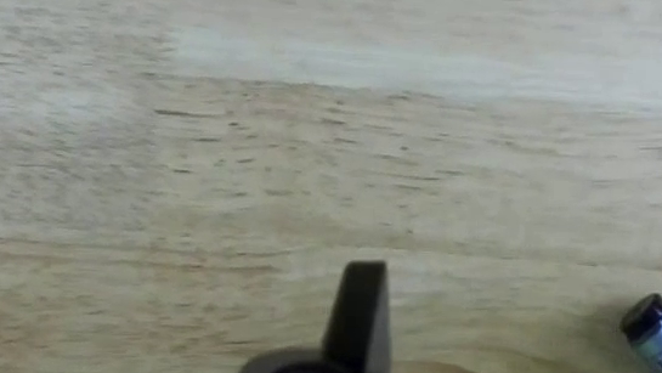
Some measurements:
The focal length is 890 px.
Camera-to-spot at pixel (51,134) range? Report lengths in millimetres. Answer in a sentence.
It's about 311 mm away.
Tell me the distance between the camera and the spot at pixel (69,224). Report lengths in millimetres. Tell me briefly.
Depth: 310 mm.
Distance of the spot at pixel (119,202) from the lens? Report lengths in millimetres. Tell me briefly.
Close to 307 mm.
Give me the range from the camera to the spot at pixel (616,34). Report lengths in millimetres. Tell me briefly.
275 mm or so.
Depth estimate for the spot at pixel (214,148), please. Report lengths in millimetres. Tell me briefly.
300 mm, roughly.
